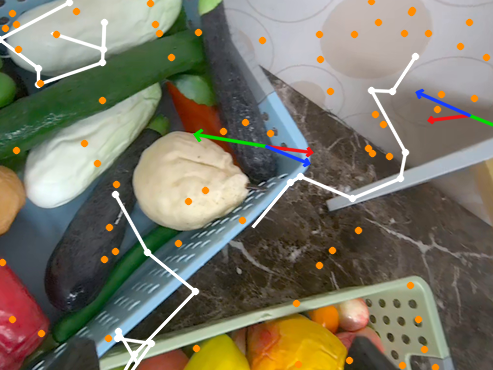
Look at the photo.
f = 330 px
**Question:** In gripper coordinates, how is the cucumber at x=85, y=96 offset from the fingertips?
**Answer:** 8.6 centimeters to the left, 3.2 centimeters up and 15.4 centimeters forward in the gripper frame.

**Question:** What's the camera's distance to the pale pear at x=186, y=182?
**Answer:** Around 22.6 centimeters.

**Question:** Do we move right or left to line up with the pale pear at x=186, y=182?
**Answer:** left

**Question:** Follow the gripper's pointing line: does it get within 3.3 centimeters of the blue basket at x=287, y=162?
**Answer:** No.

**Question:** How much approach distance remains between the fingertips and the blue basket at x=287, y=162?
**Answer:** Estimated 19.2 centimeters.

